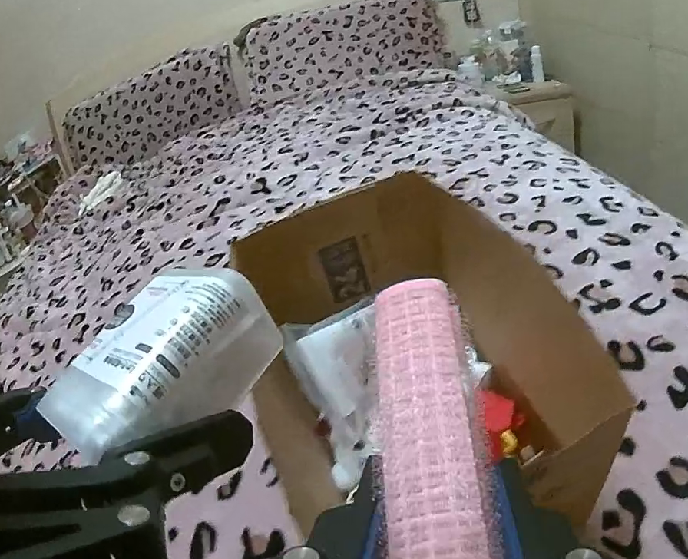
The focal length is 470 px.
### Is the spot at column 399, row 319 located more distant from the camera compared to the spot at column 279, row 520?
Nope.

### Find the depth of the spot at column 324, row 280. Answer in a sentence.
I'd say 355 mm.

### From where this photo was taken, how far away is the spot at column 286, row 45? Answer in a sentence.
I'd say 1582 mm.

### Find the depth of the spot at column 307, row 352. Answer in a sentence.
It's 298 mm away.

